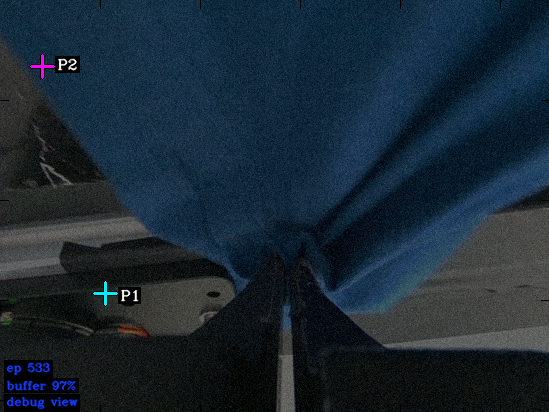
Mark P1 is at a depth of 20.4 centimetres.
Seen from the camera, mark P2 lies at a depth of 11.2 centimetres.
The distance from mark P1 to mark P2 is 12.0 centimetres.
